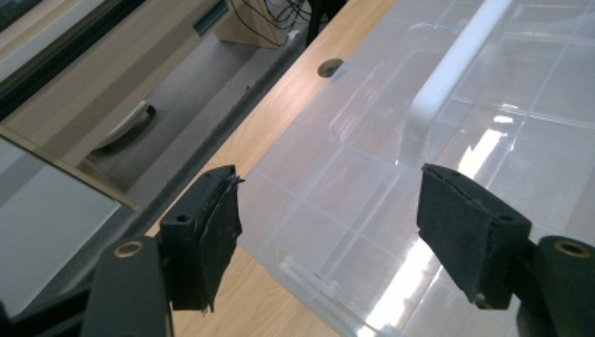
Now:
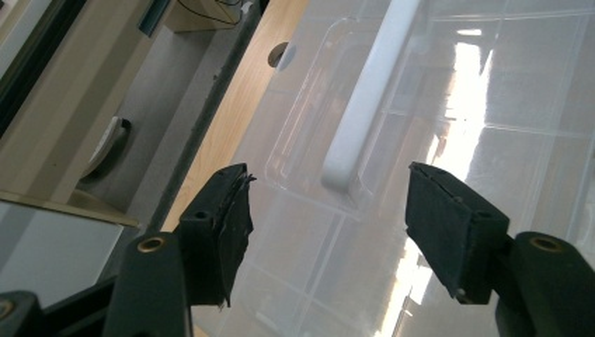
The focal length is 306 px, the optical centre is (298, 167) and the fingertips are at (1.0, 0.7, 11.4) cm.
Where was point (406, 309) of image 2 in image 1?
[421, 301]
